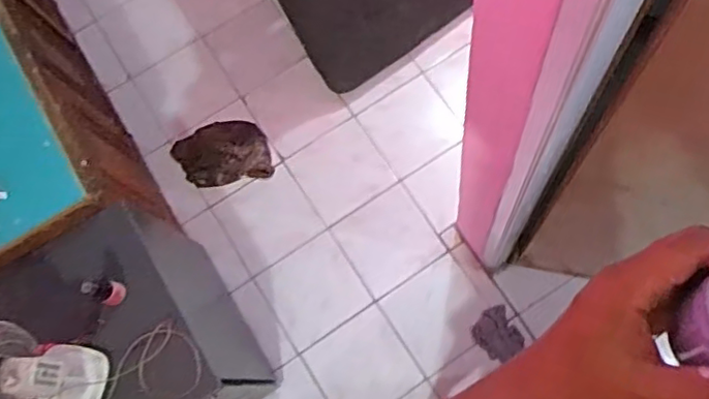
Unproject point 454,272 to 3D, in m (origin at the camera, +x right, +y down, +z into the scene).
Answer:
(0.365, 0.265, 2.386)

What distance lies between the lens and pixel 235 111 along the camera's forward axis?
2.825 m

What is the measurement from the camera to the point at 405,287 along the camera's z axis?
243.9 centimetres

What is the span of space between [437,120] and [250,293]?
38.03 inches

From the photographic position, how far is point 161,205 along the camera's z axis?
2.730 meters

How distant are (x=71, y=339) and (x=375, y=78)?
1367 millimetres

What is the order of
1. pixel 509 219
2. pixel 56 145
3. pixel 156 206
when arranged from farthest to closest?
pixel 156 206 > pixel 56 145 > pixel 509 219

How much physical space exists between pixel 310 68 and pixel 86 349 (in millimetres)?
1290

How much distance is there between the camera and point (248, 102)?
2.639 m

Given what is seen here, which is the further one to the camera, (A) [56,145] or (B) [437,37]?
(B) [437,37]

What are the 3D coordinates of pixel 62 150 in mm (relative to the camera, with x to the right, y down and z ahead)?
(-839, -144, 2010)

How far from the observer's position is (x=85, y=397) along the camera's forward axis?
1.846 m

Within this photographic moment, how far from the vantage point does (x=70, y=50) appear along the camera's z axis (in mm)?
2476

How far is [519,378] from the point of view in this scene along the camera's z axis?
0.362 m

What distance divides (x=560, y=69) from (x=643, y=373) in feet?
1.794

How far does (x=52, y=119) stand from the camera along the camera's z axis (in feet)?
6.522

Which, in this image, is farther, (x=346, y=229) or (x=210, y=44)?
(x=210, y=44)

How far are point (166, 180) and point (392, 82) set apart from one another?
103.6 cm

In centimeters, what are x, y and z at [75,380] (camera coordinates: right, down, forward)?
(-71.6, 46.9, 180.9)

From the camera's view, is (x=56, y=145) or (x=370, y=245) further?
(x=370, y=245)

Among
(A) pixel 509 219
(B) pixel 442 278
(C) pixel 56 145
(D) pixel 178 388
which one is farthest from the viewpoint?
(B) pixel 442 278

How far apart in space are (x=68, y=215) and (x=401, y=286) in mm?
1123

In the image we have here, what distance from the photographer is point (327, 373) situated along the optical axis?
2461 millimetres
